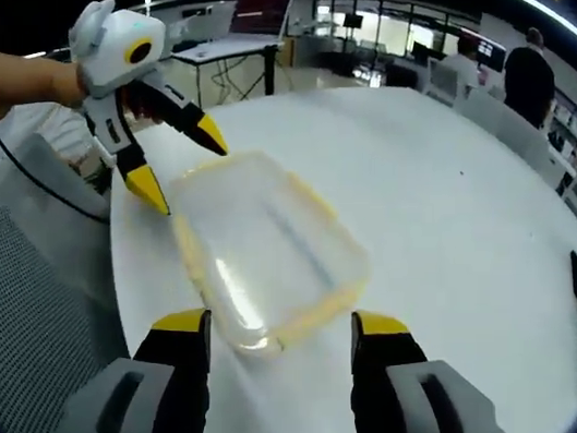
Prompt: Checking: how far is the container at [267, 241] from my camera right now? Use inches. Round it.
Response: 10 inches

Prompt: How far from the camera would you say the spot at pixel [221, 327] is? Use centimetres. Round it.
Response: 18 centimetres

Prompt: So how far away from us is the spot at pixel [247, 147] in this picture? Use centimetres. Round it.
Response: 37 centimetres

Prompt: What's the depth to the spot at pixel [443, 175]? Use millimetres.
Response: 360 millimetres

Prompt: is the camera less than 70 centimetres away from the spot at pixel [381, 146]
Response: Yes

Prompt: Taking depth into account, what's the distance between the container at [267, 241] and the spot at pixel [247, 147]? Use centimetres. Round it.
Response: 20 centimetres

